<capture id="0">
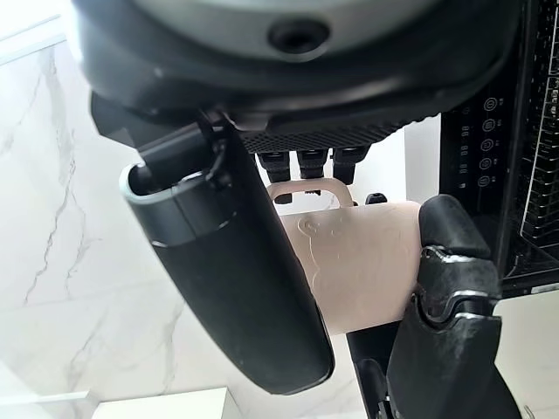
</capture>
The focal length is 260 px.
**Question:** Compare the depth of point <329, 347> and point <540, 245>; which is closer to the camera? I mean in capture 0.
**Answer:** point <329, 347>

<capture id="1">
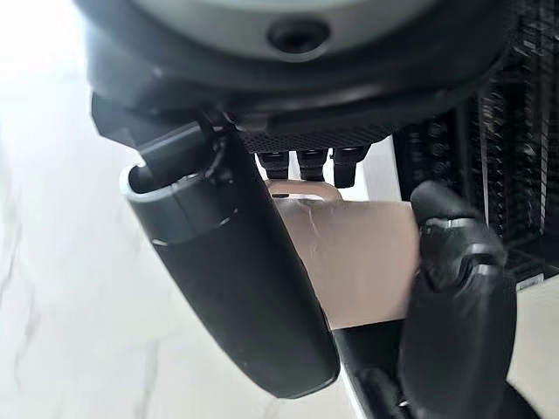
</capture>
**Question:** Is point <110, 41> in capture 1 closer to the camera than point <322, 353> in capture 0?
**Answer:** yes

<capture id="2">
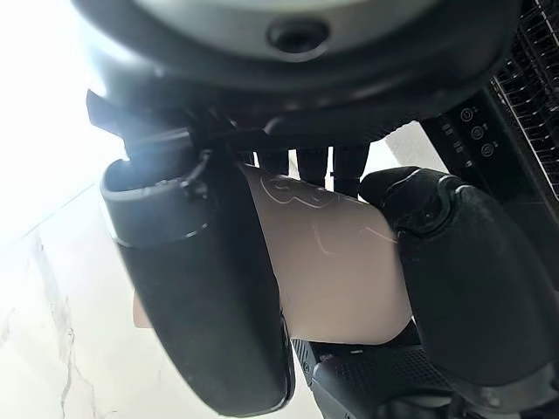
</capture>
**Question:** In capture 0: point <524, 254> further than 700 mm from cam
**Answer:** no

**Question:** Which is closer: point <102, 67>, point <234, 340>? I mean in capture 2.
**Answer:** point <102, 67>

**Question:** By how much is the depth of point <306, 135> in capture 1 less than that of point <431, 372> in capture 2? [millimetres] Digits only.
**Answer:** 25

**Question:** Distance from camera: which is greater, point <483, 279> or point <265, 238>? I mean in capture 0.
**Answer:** point <483, 279>

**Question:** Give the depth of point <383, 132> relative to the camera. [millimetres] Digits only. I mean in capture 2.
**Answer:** 73

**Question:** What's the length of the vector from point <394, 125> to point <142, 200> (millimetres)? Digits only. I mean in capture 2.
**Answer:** 64

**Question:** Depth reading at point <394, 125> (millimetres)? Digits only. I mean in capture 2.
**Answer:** 68

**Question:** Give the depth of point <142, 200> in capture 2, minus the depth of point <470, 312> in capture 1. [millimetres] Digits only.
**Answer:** -46

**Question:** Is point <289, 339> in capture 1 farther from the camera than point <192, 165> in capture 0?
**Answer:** yes

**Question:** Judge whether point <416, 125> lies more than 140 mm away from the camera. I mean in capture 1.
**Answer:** yes

